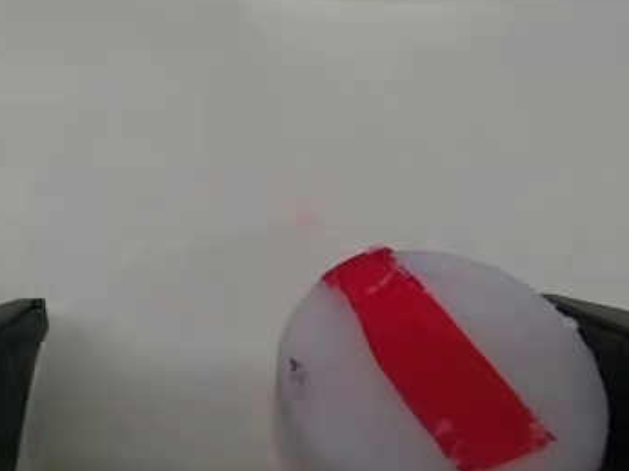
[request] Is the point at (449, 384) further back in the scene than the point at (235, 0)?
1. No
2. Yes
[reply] 1
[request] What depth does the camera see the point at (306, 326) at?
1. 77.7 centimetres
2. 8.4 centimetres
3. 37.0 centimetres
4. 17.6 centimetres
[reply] 2
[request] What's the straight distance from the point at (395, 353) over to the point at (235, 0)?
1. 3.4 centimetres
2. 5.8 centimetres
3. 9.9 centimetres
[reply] 3
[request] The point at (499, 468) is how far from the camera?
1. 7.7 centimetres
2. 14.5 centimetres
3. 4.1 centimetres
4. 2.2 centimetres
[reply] 1
